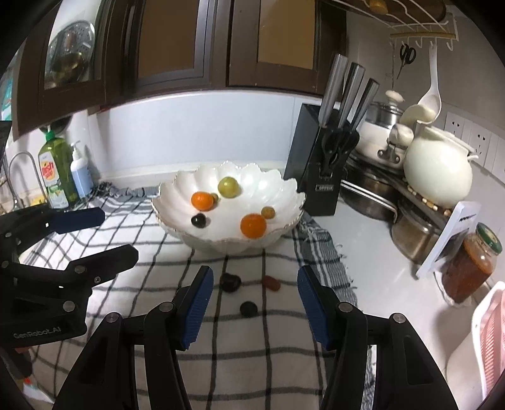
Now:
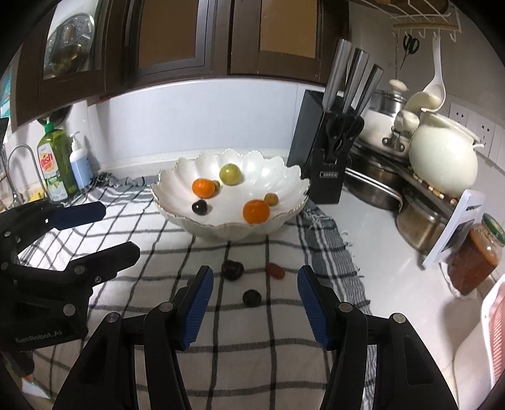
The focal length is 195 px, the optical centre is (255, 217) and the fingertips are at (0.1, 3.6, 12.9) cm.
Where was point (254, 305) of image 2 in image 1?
[251, 316]
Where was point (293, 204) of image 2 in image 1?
[289, 219]
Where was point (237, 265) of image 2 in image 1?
[234, 278]
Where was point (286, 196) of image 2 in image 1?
[282, 210]
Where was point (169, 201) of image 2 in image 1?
[169, 213]
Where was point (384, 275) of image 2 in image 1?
[378, 285]
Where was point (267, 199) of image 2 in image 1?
[264, 213]
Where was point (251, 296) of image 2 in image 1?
[248, 307]
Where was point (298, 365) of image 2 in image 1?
[292, 372]
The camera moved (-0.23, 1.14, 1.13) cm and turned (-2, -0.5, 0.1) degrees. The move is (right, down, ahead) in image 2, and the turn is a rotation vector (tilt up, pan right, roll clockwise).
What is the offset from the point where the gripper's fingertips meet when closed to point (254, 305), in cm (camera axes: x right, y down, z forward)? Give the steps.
Match in image 1: (251, 316)
Lens distortion: small
With the camera's turn undone = (251, 316) rotated by (2, 0.5, -0.1) degrees = (253, 308)
Disparity in y = 308 - 305 = 3 px, too small to triangulate
Depth ~ 21.5 cm
Right of the camera ~ -0.2 cm
Down from the camera ~ 10.6 cm
Offset = (right, down, depth) - fingertips = (-0.2, 10.6, 21.5) - (0.1, 3.6, 12.9) = (-0.3, 7.0, 8.6) cm
Is that point where the fingertips would close? no
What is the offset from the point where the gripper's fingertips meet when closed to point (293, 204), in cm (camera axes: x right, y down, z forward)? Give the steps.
Match in image 1: (289, 219)
Lens distortion: small
With the camera's turn undone = (289, 219) rotated by (2, 0.5, -0.1) degrees = (291, 212)
Disparity in y = 212 - 204 = 8 px, too small to triangulate
Depth ~ 32.1 cm
Right of the camera ~ 6.4 cm
Down from the camera ~ -2.0 cm
Offset = (right, down, depth) - fingertips = (6.4, -2.0, 32.1) - (0.1, 3.6, 12.9) = (6.3, -5.6, 19.2) cm
Is that point where the fingertips would close? no
